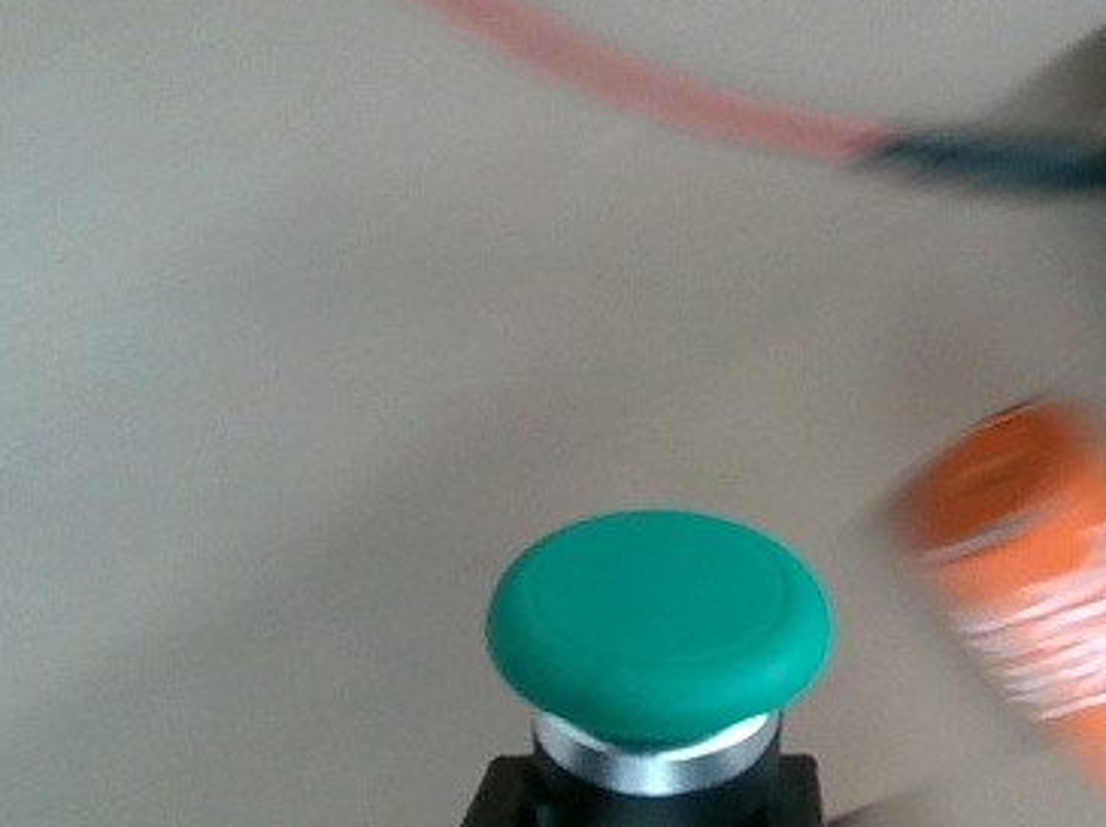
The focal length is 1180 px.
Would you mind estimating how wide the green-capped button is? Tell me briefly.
4.0 centimeters, roughly.

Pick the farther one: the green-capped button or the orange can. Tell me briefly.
The orange can sits farther back.

